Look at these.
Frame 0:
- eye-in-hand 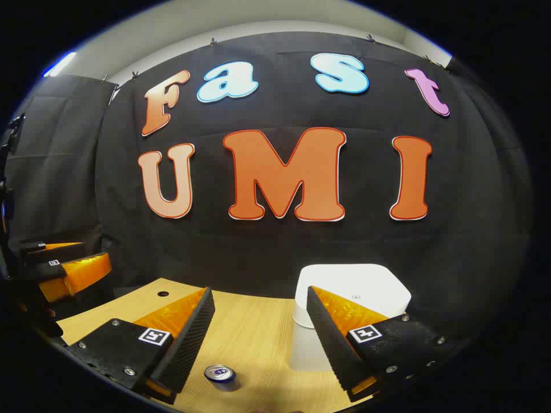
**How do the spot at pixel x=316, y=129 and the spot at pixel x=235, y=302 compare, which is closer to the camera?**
the spot at pixel x=316, y=129

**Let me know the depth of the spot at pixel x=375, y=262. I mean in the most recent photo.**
21.5 inches

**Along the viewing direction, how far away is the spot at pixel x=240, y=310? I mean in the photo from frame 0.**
22.6 inches

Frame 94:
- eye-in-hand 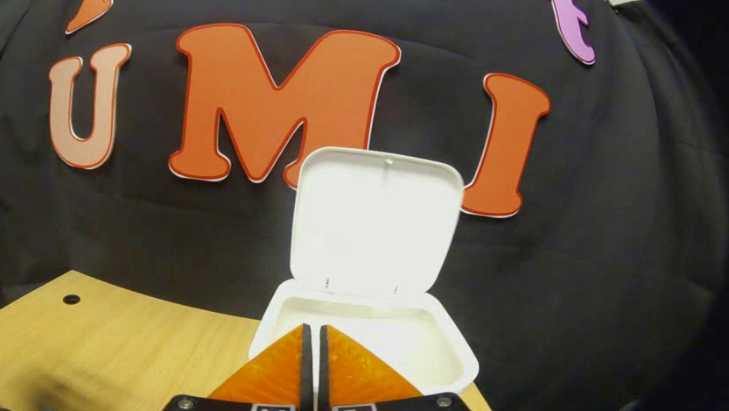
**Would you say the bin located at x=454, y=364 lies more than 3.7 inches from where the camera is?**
yes

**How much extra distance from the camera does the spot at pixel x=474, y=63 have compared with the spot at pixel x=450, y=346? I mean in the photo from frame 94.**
5.9 inches

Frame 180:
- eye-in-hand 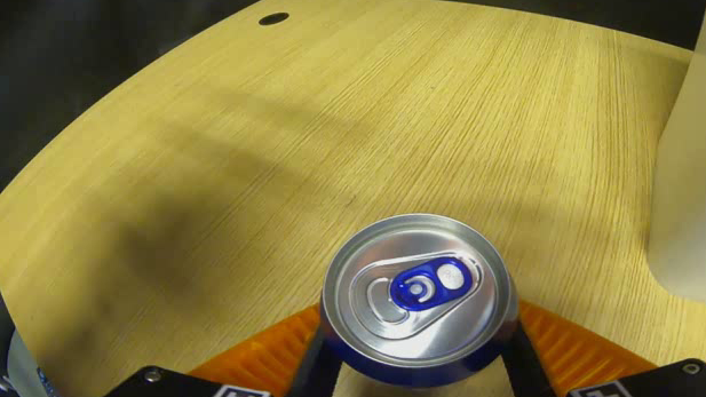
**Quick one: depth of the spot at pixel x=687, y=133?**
6.4 inches

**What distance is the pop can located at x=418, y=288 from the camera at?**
4.4 inches

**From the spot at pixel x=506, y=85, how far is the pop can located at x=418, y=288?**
12.1 inches

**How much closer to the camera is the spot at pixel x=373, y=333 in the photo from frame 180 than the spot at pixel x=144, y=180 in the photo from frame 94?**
11.8 inches

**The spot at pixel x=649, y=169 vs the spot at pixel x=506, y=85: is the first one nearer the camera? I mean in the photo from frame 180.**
yes

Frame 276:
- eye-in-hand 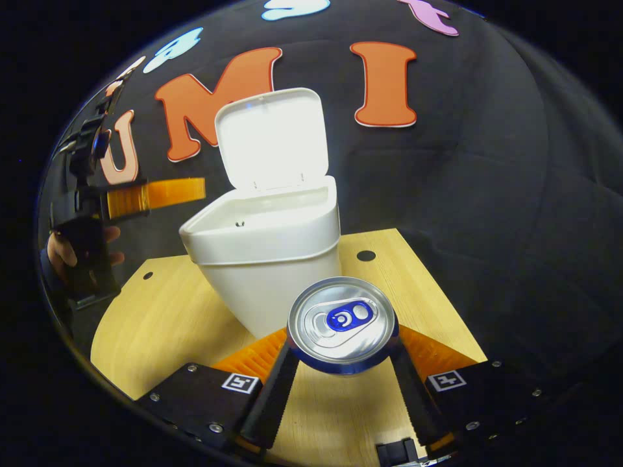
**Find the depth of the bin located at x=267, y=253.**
8.0 inches

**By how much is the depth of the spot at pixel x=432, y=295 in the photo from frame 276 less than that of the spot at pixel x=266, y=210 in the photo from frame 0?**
7.0 inches

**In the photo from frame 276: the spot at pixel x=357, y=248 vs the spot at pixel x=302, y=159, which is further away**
the spot at pixel x=357, y=248

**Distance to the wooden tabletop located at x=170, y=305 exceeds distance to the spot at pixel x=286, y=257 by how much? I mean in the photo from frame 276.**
10.8 inches

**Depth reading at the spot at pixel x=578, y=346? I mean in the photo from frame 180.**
3.9 inches

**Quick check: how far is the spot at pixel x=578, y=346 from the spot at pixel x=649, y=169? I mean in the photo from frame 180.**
9.1 inches

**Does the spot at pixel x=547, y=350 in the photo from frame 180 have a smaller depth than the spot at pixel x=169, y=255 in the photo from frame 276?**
yes

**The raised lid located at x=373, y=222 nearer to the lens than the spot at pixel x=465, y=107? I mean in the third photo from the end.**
yes

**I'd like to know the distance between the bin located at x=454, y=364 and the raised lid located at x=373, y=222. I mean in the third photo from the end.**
7.8 inches

